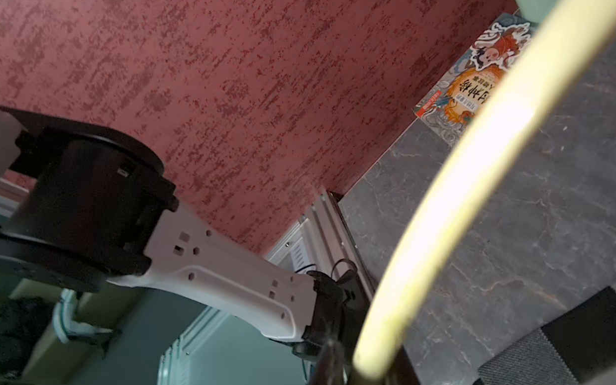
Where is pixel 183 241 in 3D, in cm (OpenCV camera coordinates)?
(-9.2, 3.4, 28.0)

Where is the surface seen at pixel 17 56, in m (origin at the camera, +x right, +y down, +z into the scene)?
(-0.387, -0.174, 0.511)

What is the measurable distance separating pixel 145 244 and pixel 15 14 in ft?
1.405

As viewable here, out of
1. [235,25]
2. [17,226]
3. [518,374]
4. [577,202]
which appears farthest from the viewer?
[235,25]

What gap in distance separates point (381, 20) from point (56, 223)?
53.0 centimetres

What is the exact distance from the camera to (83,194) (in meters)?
0.234

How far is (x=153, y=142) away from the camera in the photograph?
60.7 cm

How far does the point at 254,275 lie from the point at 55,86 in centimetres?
43.3

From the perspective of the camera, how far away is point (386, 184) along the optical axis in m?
0.591

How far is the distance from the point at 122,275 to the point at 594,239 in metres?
0.428

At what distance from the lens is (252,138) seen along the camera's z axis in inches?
24.97

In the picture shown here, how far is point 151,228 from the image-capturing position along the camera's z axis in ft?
0.860

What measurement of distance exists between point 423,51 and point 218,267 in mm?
528

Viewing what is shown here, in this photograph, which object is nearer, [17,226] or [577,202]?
[17,226]

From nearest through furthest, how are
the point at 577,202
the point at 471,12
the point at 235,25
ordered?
1. the point at 577,202
2. the point at 235,25
3. the point at 471,12

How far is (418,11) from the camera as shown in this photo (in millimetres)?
565

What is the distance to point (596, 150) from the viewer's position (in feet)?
1.134

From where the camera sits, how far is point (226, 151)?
0.640 meters

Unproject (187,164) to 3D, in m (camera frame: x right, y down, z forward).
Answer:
(-0.208, -0.050, 0.639)

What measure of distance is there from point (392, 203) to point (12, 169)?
1.505ft

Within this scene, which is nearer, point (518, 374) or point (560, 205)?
point (518, 374)

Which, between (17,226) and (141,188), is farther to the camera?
(141,188)

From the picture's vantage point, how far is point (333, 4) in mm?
537
